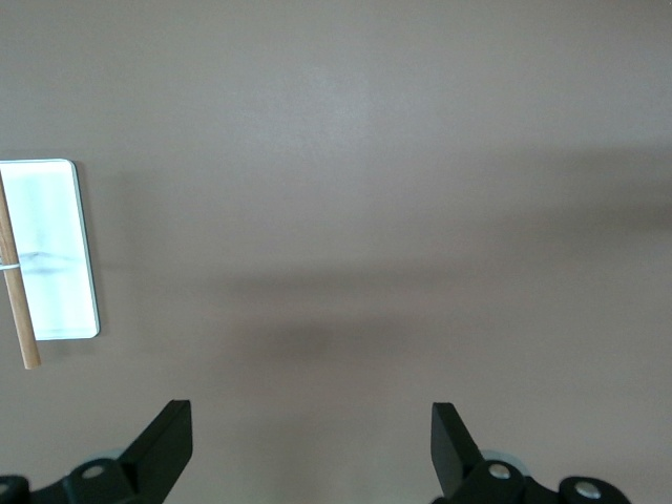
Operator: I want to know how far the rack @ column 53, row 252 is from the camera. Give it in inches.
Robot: about 21.1 inches
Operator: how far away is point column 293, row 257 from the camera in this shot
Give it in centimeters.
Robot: about 54.7 centimeters
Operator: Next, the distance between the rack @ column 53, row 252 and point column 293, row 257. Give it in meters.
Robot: about 0.319 meters
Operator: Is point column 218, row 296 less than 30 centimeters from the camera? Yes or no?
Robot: no
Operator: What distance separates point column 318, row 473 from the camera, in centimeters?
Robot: about 60.9 centimeters
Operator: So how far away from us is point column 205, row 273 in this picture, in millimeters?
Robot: about 548 millimeters
